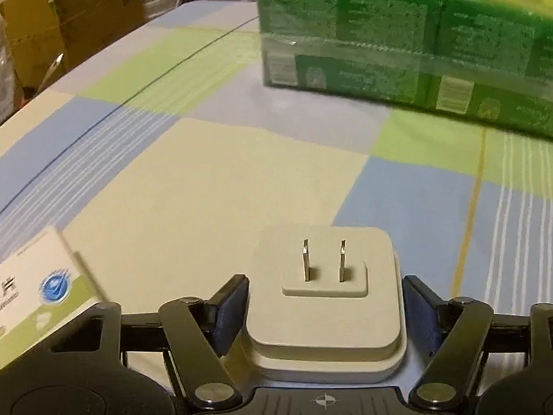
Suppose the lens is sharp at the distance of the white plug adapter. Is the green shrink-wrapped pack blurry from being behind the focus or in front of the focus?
behind the focus
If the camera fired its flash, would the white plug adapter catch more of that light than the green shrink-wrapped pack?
yes
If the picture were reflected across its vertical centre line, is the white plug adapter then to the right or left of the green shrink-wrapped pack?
right
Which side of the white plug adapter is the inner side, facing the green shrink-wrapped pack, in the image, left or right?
right
